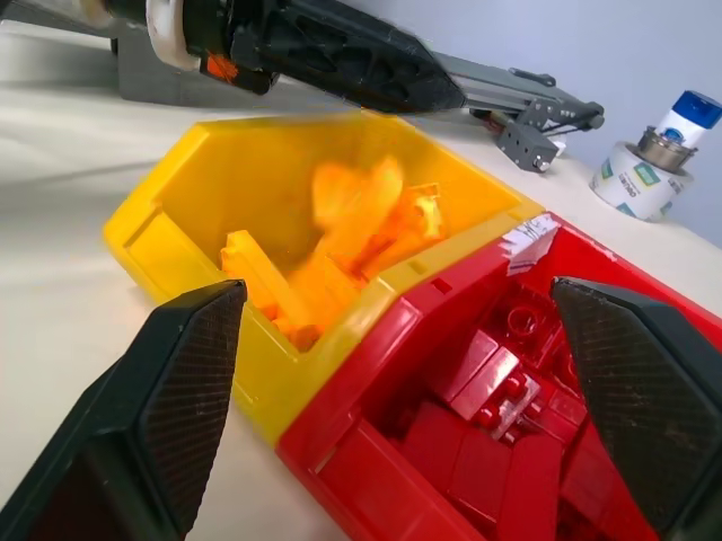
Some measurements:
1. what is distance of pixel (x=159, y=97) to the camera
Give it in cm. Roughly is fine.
around 34cm
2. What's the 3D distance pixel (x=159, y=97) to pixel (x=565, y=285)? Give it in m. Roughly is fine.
around 0.34m
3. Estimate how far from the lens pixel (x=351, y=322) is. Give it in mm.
around 135mm
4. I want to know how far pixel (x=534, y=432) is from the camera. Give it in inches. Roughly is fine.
around 7in
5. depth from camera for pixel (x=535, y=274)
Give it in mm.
around 226mm
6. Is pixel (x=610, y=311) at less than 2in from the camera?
no
